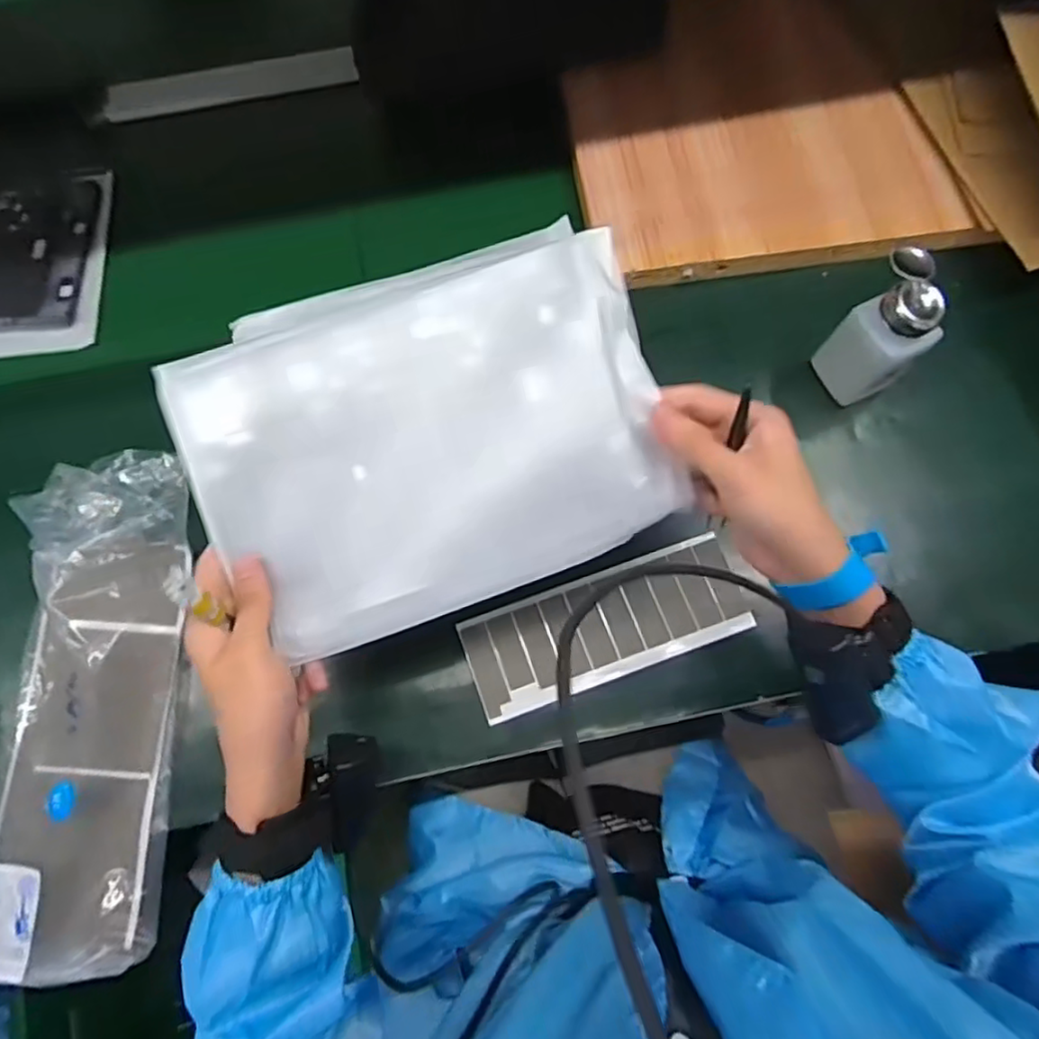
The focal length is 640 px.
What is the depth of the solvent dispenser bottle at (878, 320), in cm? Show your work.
Opposite edges: (936, 264), (831, 399)
True size ≈ 13.4 cm
Size in pixels = √((936 - 831)² + (399 - 264)²) = 171 px
Distance from the camera = focal length × true size / size in pixels = 640 × 13.4 / 171 = 50.2 cm
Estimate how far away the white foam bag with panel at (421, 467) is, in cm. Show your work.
Opposite edges: (199, 519), (650, 368)
True size ≈ 28.4 cm
Size in pixels = √((650 - 199)² + (519 - 368)²) = 476 px
Distance from the camera = focal length × true size / size in pixels = 640 × 28.4 / 476 = 38.2 cm
